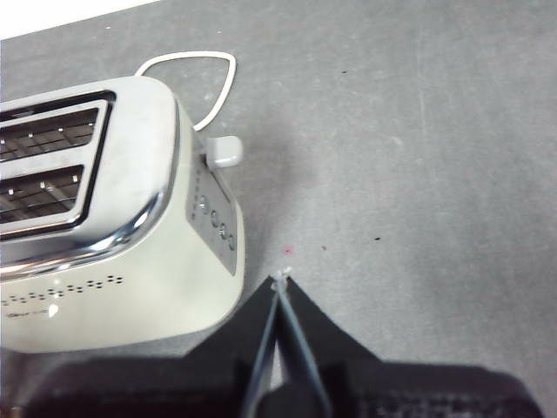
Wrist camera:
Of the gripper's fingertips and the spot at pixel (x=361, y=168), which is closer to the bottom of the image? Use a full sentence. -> The gripper's fingertips are nearer the bottom of the image than the spot at pixel (x=361, y=168).
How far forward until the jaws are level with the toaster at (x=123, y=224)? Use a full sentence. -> Projected onto the approach axis, the distance from the fingertips to the toaster at (x=123, y=224) comes to 0.088 meters.
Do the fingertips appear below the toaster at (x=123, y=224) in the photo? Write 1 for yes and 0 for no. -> 1.
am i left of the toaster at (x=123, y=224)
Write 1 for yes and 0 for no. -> 0
